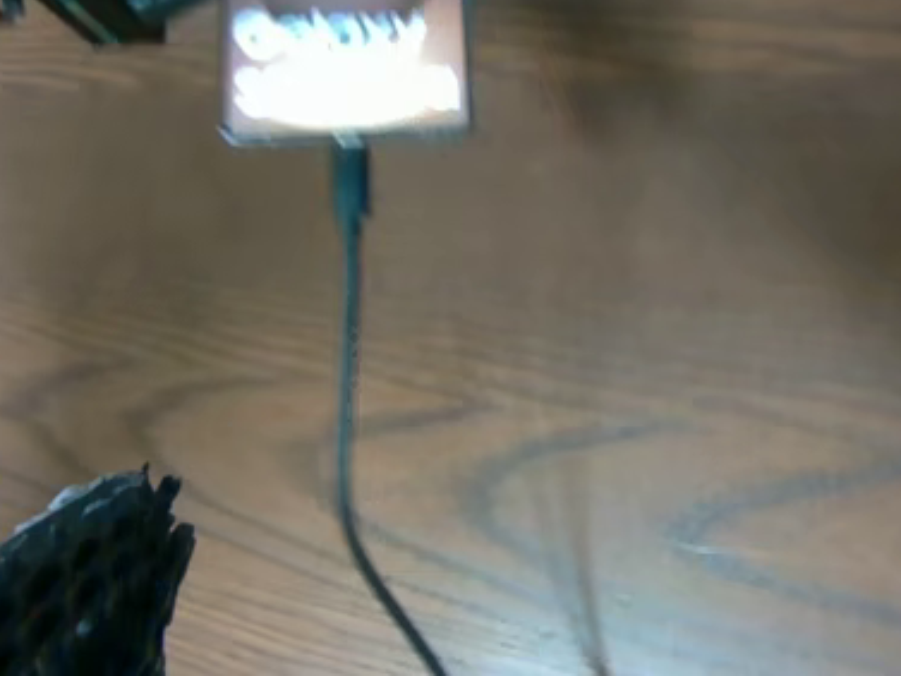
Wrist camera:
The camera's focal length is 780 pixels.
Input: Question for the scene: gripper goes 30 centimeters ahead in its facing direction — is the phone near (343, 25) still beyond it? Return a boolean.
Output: False
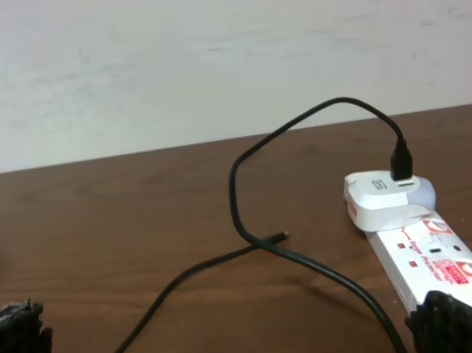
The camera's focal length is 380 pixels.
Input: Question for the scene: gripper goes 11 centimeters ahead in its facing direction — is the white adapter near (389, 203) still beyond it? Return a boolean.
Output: True
